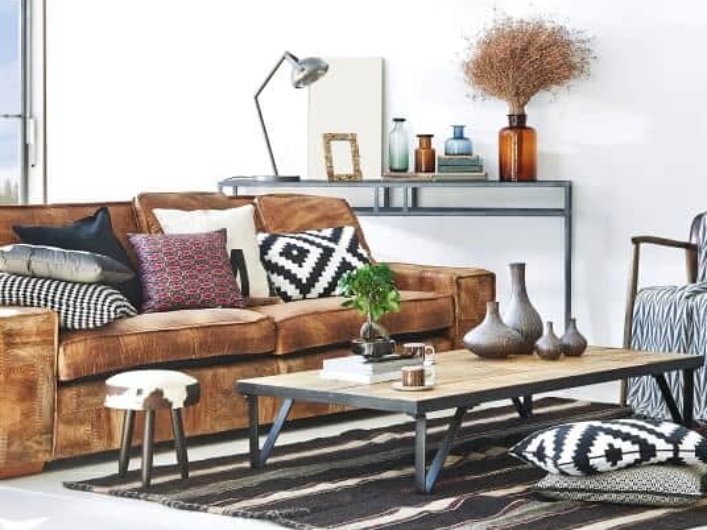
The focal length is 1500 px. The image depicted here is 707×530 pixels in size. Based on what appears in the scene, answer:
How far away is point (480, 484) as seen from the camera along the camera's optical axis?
14.2ft

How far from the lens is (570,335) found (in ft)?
16.0

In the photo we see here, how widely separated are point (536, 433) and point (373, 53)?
120 inches

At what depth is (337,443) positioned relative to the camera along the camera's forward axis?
5.04 metres

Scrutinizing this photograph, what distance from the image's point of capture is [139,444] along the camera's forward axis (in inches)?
194

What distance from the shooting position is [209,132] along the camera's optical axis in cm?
750

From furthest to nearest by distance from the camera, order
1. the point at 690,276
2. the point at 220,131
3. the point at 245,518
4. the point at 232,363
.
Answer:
1. the point at 220,131
2. the point at 690,276
3. the point at 232,363
4. the point at 245,518

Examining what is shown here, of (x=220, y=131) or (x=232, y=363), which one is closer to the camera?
(x=232, y=363)

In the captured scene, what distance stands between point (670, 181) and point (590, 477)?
306 cm

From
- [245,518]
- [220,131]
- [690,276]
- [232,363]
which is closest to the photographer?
[245,518]

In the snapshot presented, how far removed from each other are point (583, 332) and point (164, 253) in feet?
7.85

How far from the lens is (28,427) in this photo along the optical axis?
4.52m

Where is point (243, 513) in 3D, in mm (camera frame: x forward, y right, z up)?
(3993, -293, -662)

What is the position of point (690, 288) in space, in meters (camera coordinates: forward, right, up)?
(5.85, 1.32, -0.09)

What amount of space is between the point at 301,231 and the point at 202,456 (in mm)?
1565

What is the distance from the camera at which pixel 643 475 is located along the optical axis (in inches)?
162

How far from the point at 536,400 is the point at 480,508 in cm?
206

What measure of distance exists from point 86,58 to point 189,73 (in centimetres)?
54

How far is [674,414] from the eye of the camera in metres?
5.26

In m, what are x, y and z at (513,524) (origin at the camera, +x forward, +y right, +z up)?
(3.84, 0.41, -0.67)

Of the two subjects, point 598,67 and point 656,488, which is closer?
point 656,488

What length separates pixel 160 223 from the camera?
226 inches
